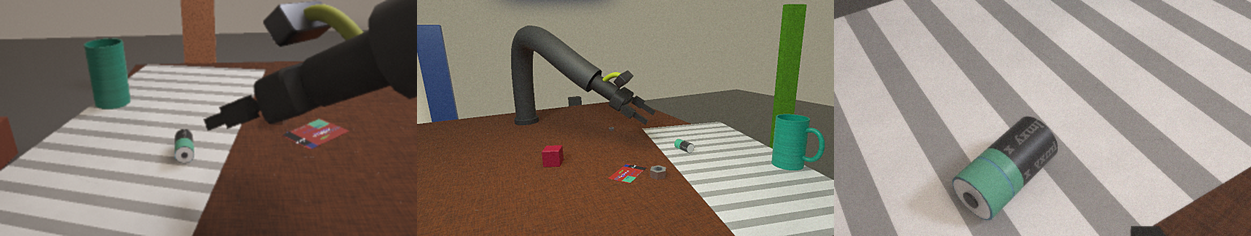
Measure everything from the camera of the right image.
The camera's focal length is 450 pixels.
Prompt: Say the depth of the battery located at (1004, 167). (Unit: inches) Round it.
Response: 8in

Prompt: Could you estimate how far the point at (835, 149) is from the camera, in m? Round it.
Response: 0.25m

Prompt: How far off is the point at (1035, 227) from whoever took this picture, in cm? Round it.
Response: 21cm

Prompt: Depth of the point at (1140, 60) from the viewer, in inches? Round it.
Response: 12in

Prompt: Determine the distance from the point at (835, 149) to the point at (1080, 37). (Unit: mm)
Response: 178mm

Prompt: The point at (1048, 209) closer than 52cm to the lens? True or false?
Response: true

